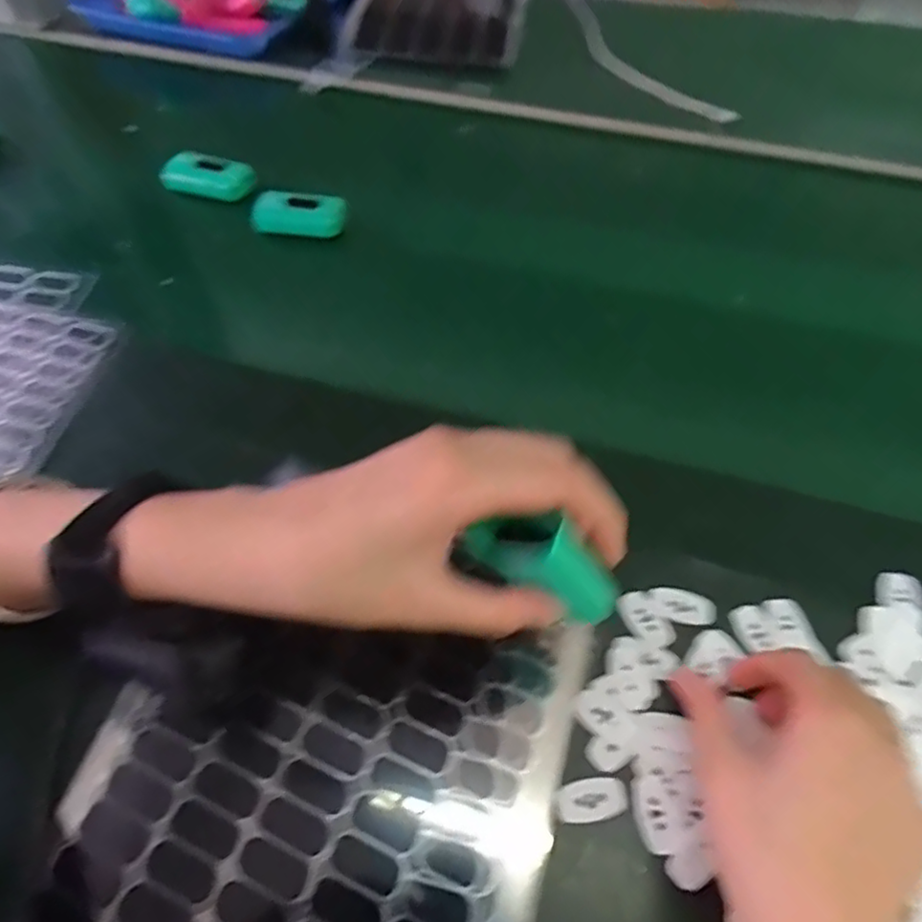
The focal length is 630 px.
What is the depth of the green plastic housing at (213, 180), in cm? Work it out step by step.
Edges: (162, 167), (255, 186)
Physical span ~ 8.3 cm
Span in pixels = sqrt((255 - 162)**2 + (186 - 167)**2) = 95 px
Depth = focal length * physical span / span in pixels = 630 * 8.3 / 95 = 55.0 cm
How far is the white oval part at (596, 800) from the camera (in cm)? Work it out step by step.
Edges: (555, 806), (627, 794)
Physical span ~ 3.3 cm
Span in pixels = sqrt((627 - 555)**2 + (806 - 794)**2) = 73 px
Depth = focal length * physical span / span in pixels = 630 * 3.3 / 73 = 28.5 cm
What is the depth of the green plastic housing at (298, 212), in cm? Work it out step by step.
Edges: (251, 210), (346, 219)
Physical span ~ 7.8 cm
Span in pixels = sqrt((346 - 251)**2 + (219 - 210)**2) = 95 px
Depth = focal length * physical span / span in pixels = 630 * 7.8 / 95 = 51.7 cm
